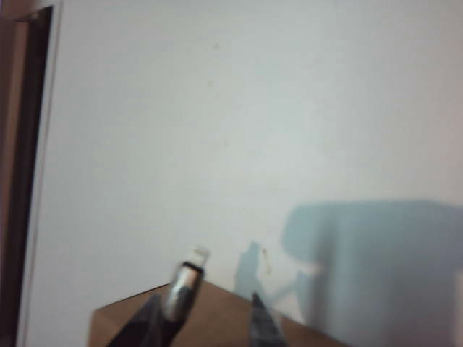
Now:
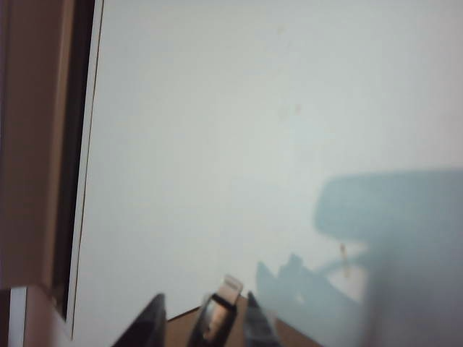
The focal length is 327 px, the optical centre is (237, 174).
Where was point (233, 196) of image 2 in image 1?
[179, 223]
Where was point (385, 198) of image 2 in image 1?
[289, 211]
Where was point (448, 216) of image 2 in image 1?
[328, 219]
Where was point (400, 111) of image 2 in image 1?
[292, 149]
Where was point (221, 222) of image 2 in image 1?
[170, 246]
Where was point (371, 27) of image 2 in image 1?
[269, 91]
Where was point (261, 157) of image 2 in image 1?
[200, 188]
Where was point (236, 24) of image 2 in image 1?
[174, 86]
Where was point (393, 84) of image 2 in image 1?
[286, 130]
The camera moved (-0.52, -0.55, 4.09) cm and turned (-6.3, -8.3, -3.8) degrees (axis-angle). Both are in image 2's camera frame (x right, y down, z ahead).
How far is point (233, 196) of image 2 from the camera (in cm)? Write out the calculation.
Same point in image 1: (179, 223)
Lens distortion: small
Without the rotation = (179, 223) rotated by (6.3, 8.3, 3.8) degrees = (225, 184)
Parallax in y = 184 - 196 = -12 px
Pixels from centre = 184 - 174 = 10 px
Depth = (focal length · move down - pixels from centre · move ahead) / parallax = (327 · (-0.55) - 10 · 4.09) / (-12) = (-179.85 - 40.9) / (-12) = -220.75 / (-12) = 18.4 cm
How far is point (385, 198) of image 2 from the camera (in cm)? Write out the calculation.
Same point in image 1: (289, 211)
Lens distortion: small
Without the rotation = (289, 211) rotated by (6.3, 8.3, 3.8) degrees = (337, 181)
Parallax in x = 337 - 385 = -48 px
Pixels from centre = 337 - 237 = 100 px
Depth = (focal length · move right - pixels from centre · move ahead) / parallax = (327 · (-0.52) - 100 · 4.09) / (-48) = (-170.04 - 409) / (-48) = -579.04 / (-48) = 12.1 cm
